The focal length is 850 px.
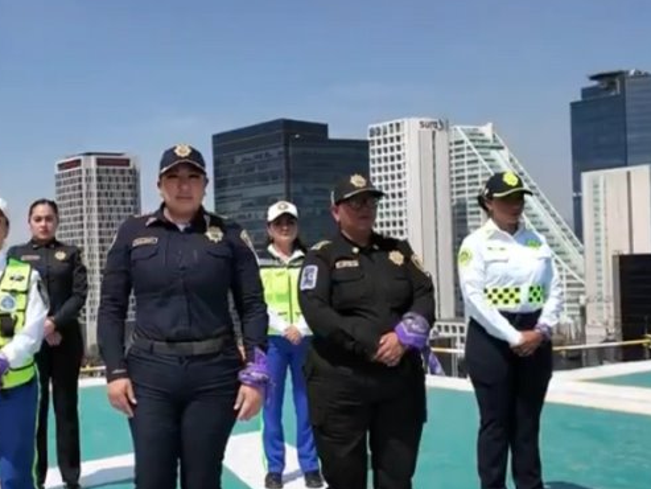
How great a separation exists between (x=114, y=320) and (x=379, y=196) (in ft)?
4.51

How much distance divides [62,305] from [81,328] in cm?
49

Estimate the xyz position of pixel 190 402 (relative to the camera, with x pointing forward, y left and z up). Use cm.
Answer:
(345, 55, -64)

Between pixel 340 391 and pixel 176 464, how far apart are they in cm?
84

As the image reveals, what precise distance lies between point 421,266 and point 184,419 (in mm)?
1440

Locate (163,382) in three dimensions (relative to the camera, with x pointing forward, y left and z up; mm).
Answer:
(3401, 655, -558)

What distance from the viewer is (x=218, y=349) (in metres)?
3.46

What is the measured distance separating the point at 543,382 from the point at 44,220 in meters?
3.14

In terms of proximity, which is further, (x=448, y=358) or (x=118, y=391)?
(x=448, y=358)

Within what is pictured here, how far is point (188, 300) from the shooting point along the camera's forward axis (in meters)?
3.46

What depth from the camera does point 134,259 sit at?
354 cm

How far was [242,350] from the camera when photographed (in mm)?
3603

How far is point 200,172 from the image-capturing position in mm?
3588

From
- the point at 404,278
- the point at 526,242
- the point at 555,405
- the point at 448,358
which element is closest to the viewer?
the point at 404,278

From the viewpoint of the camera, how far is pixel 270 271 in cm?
565

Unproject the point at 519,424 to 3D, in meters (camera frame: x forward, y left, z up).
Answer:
(4.89, -1.05, -0.99)

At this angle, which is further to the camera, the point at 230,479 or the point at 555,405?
the point at 555,405

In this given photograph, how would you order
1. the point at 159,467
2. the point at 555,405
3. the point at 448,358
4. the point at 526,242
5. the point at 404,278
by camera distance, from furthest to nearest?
1. the point at 448,358
2. the point at 555,405
3. the point at 526,242
4. the point at 404,278
5. the point at 159,467

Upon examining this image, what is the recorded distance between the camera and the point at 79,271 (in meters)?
5.31

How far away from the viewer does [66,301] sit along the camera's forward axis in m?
5.18

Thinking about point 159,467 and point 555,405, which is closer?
point 159,467

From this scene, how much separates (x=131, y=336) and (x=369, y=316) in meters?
1.09

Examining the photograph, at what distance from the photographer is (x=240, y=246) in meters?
3.67
